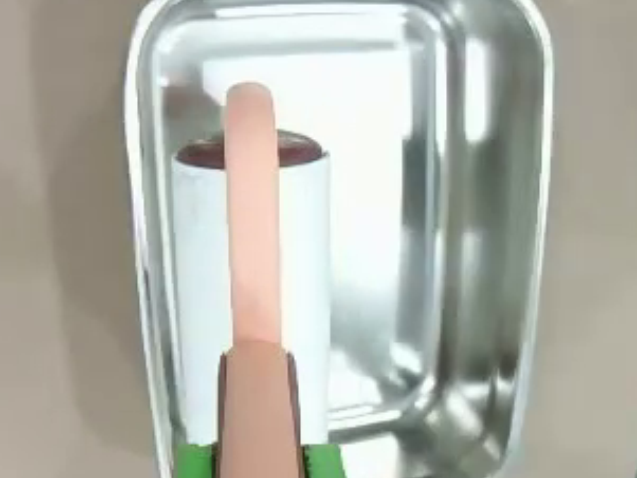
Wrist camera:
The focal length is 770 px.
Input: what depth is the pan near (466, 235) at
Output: About 27.8cm.
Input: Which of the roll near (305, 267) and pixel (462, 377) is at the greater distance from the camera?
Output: Pixel (462, 377).
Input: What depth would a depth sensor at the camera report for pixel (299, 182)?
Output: About 18.6cm.
